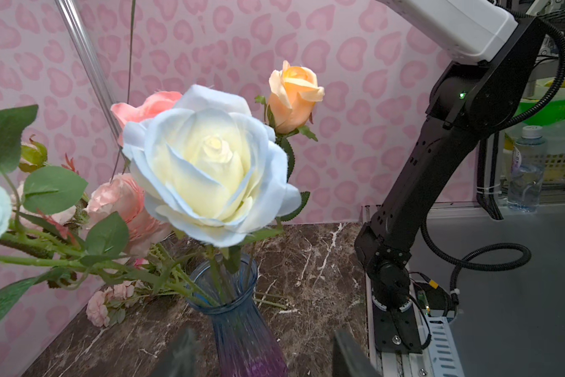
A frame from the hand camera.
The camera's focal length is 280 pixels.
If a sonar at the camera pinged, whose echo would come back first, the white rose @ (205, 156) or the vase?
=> The white rose
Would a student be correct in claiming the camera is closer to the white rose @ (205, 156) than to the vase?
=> Yes
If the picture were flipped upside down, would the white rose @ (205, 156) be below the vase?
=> Yes
